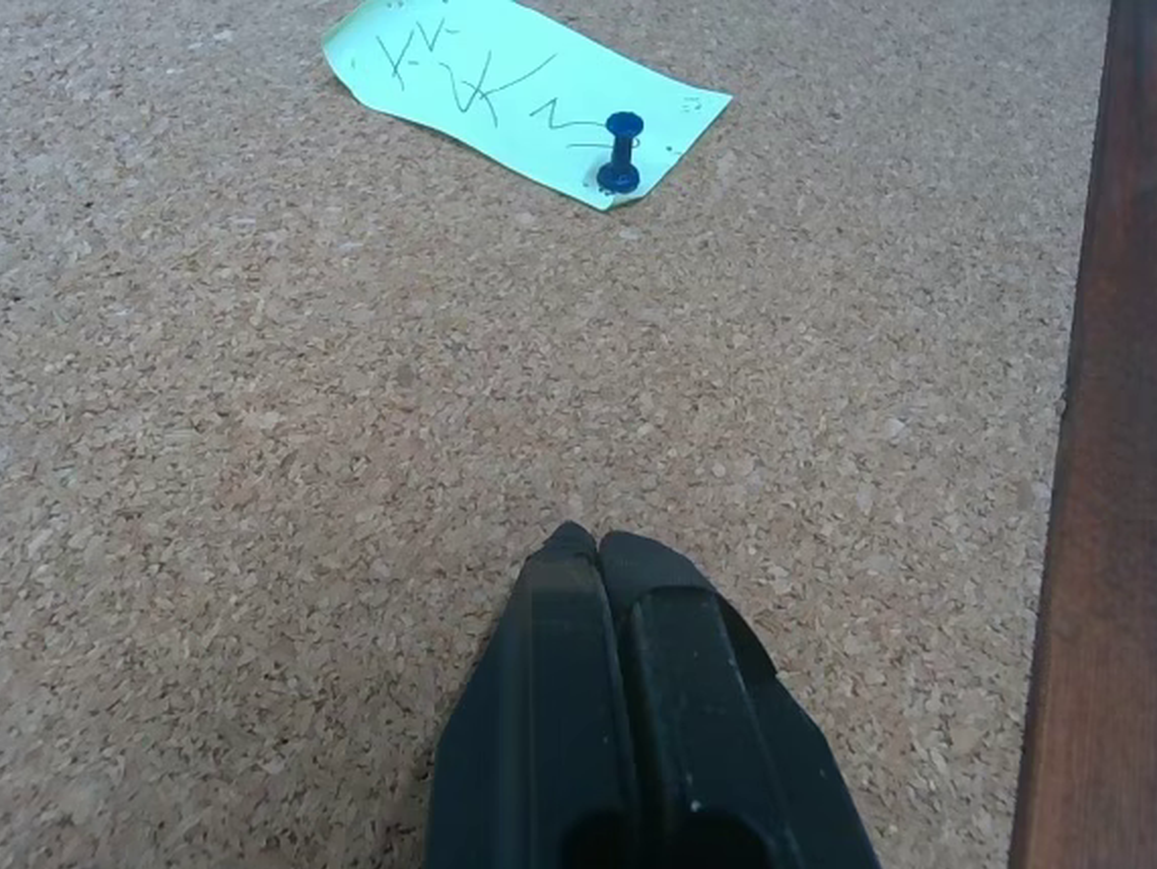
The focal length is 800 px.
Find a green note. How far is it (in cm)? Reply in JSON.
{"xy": [488, 72], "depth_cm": 16.6}
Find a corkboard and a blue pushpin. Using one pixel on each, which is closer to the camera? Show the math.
Corkboard: at (254, 370), depth ≈ 11.8 cm
Blue pushpin: at (620, 177), depth ≈ 14.6 cm
Compare the depths: 11.8 < 14.6
Closer: corkboard
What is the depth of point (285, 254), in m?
0.131
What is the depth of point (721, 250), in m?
0.141
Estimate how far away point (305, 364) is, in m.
0.119
